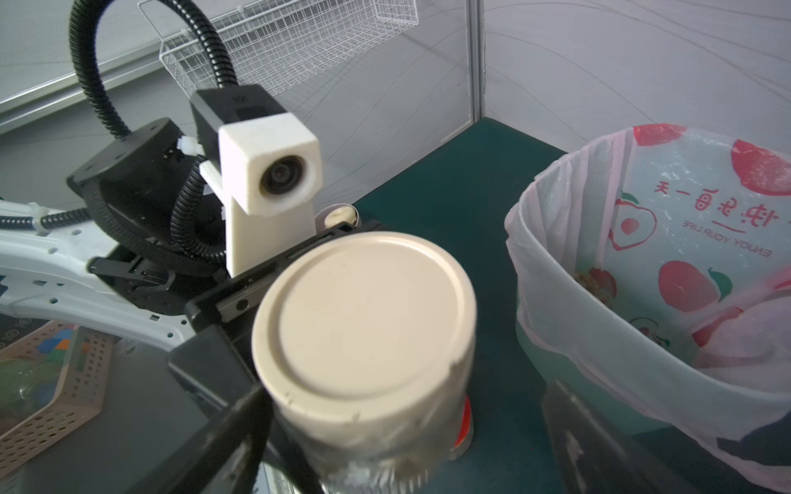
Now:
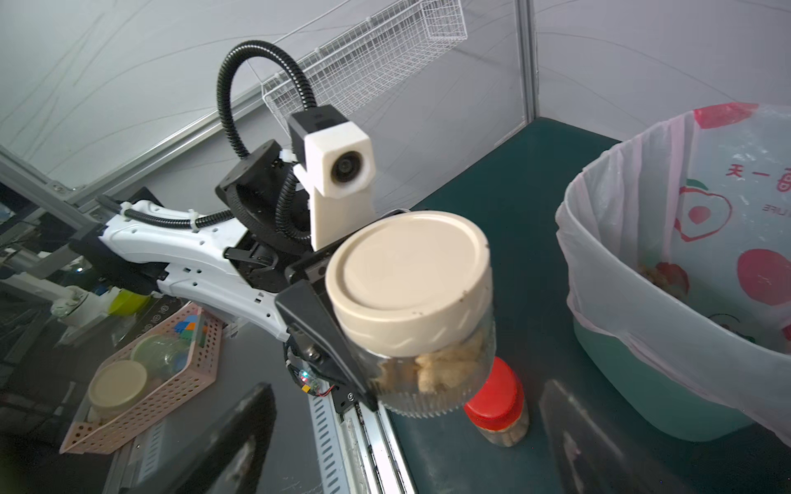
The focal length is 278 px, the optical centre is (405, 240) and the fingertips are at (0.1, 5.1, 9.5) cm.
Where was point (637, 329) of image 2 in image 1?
[586, 348]
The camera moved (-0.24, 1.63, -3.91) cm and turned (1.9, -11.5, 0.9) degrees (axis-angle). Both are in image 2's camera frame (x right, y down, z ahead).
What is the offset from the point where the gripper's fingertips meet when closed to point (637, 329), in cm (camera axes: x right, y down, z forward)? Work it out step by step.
Match in image 1: (586, 348)
Lens distortion: small
Without the rotation = (586, 348) rotated by (-1.9, 11.5, -0.9) degrees = (685, 375)
Disparity in x = 685 - 637 = 48 px
Pixels from centre = 685 - 405 = 280 px
Depth = (focal length · move right - pixels from centre · move ahead) / disparity = (278 · (-0.24) - 280 · (-3.91)) / 48 = (-66.72 - (-1094.8)) / 48 = 1028.08 / 48 = 21.4 cm
Right of the camera ≈ 18.0 cm
Down from the camera ≈ 6.5 cm
From the fingertips = (right, down, depth) - fingertips = (18.0, 6.5, 21.4) - (0.1, 5.1, 9.5) = (17.9, 1.4, 11.9) cm
Between the fingers? no
